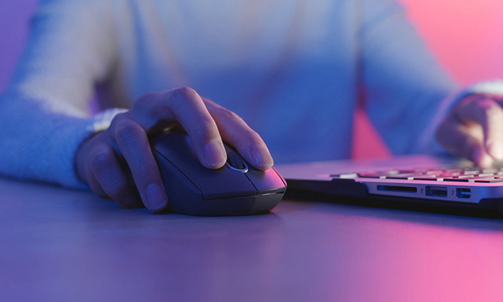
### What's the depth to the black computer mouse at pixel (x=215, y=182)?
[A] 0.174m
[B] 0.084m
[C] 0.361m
C

